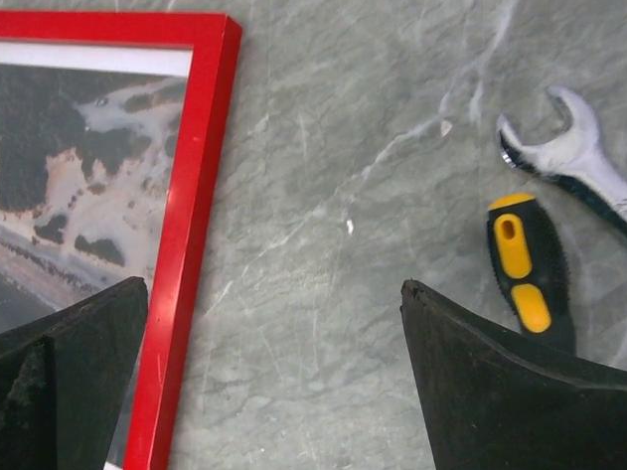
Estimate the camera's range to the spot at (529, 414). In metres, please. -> 0.071 metres
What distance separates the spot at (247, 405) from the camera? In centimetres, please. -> 26.7 centimetres
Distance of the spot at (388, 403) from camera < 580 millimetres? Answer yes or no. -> yes
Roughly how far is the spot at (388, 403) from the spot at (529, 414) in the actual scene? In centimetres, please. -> 18.2 centimetres
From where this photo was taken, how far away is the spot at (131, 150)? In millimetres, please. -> 282 millimetres
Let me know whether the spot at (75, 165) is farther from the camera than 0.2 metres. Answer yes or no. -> yes
